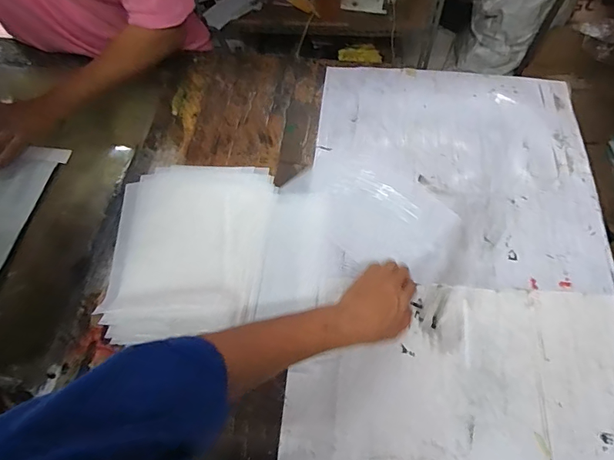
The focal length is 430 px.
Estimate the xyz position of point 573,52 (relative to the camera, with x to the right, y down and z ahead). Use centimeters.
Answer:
(112.9, -75.2, 175.1)

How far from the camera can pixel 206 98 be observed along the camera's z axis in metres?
0.837

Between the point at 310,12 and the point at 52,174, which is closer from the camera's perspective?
the point at 52,174

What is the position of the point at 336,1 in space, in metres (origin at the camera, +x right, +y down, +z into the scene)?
(0.106, -0.812, 1.523)

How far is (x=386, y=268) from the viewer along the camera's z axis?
571mm

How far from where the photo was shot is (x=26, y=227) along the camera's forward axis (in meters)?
0.733

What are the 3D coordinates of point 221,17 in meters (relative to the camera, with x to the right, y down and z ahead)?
(-0.307, -0.773, 1.587)

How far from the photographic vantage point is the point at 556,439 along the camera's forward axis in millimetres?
523

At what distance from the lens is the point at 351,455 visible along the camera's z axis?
0.527 m

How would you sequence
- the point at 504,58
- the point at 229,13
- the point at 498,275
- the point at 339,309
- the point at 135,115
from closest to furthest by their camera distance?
the point at 339,309 < the point at 498,275 < the point at 135,115 < the point at 229,13 < the point at 504,58

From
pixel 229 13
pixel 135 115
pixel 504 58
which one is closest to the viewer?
pixel 135 115

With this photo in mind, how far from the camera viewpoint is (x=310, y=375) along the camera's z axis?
580mm

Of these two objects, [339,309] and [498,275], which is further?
[498,275]

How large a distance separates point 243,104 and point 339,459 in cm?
61.9

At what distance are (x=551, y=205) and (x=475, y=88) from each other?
28.1 centimetres

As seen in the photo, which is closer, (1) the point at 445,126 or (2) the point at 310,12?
(1) the point at 445,126

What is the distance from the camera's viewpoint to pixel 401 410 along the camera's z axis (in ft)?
1.788

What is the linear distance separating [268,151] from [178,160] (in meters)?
0.159

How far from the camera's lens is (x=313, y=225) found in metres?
0.682

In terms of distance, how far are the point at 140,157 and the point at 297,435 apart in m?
0.533

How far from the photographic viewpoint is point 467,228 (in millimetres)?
650

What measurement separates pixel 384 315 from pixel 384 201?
0.740 feet

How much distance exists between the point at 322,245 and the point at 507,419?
1.126ft
